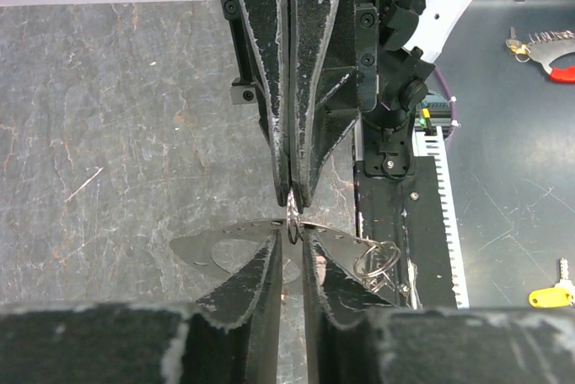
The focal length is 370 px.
Operator: How far does the yellow-tagged key at (554, 296) sit to either side of the jaws?
Robot: 0.313 m to the right
Operator: what's the forward distance to the yellow-tagged key at (554, 296) from the fingertips along the gripper's axis
Robot: ~0.096 m
